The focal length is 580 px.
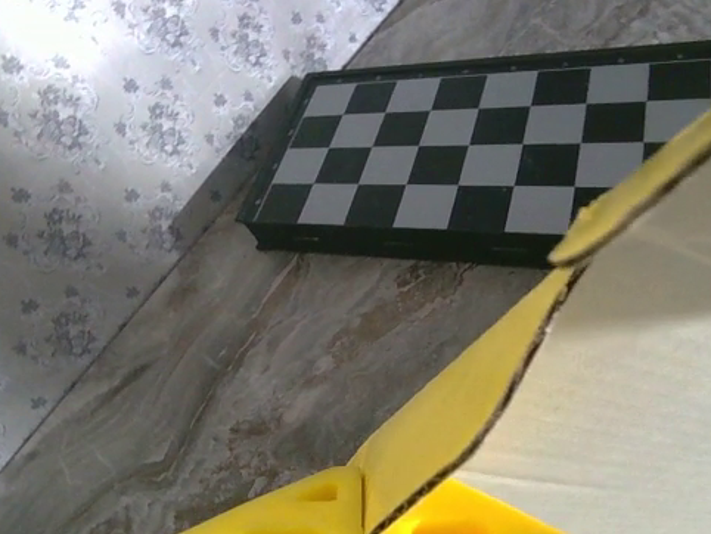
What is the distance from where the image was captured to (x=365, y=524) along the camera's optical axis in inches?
2.74

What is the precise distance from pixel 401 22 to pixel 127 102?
32.3 centimetres

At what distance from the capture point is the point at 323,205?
1.482 ft

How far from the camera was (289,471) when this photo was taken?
379 millimetres

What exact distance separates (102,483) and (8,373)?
11.4 centimetres

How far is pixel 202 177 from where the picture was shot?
1.726ft

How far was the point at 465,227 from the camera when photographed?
396mm

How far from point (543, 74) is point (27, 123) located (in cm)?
38.2

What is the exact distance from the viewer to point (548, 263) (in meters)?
0.399

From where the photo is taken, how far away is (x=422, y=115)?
47.3 cm

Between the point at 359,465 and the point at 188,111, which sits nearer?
the point at 359,465

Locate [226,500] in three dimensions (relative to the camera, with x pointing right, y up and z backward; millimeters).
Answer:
(-86, -156, -380)

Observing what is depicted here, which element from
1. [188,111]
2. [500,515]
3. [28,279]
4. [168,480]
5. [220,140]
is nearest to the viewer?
[500,515]

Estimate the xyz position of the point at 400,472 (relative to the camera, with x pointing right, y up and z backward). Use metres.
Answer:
(0.006, -0.027, -0.075)

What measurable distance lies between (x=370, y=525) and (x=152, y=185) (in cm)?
46.5

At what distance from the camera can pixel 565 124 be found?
41.9 cm

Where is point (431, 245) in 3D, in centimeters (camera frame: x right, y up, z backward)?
(5.5, 1.5, -42.1)

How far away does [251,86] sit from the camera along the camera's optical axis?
21.16 inches

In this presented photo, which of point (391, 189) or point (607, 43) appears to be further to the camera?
point (607, 43)

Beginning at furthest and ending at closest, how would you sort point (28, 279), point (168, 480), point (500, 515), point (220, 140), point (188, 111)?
point (220, 140) > point (188, 111) > point (28, 279) > point (168, 480) > point (500, 515)

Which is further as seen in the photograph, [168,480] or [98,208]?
[98,208]

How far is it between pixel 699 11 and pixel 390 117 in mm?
283

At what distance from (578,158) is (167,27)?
327 mm
